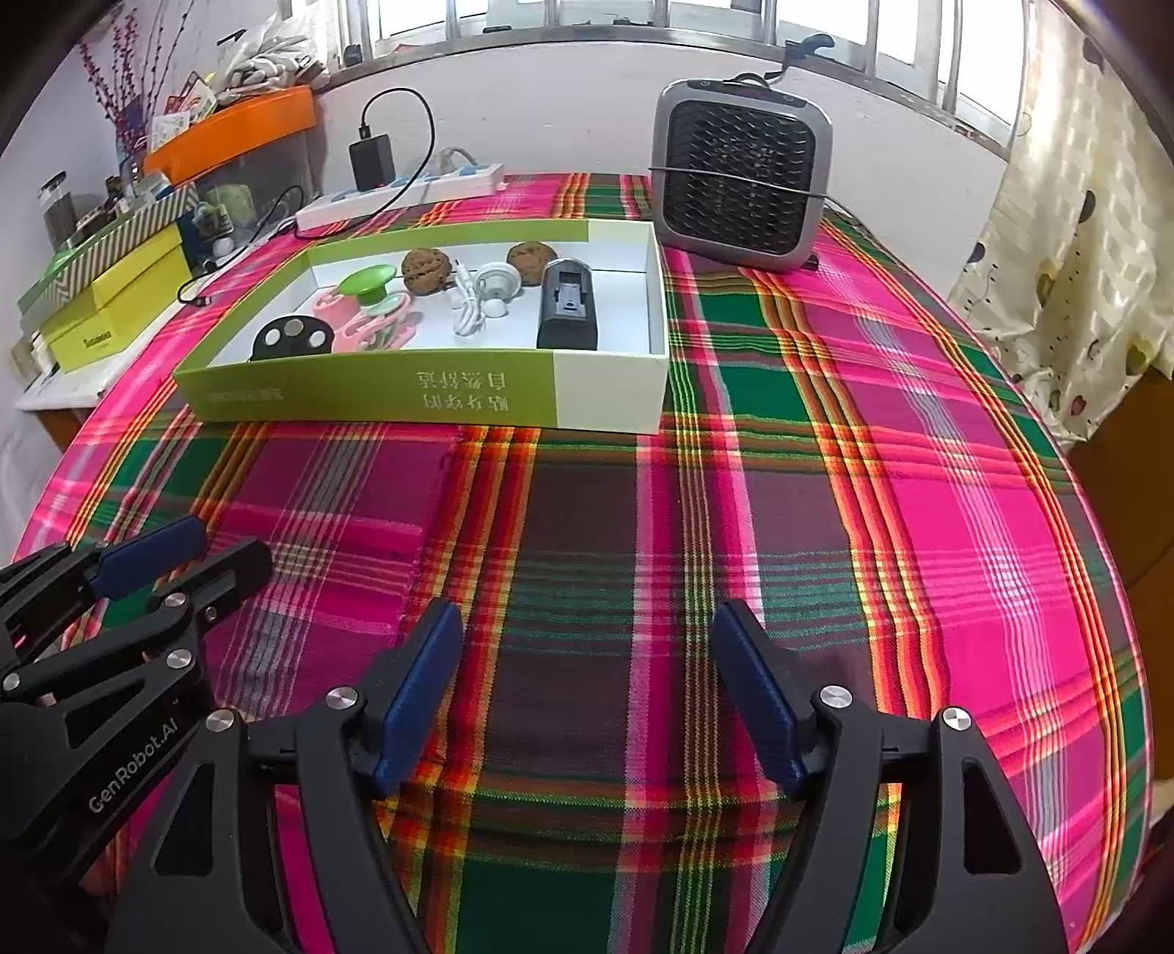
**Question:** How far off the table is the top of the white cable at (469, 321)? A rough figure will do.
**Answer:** Its top is 2 cm up.

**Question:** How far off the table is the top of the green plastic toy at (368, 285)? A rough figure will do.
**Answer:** It reaches 3 cm.

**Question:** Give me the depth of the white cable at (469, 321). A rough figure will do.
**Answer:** Maybe 21 cm.

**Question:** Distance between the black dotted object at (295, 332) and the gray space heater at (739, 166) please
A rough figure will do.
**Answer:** Straight line: 27 cm.

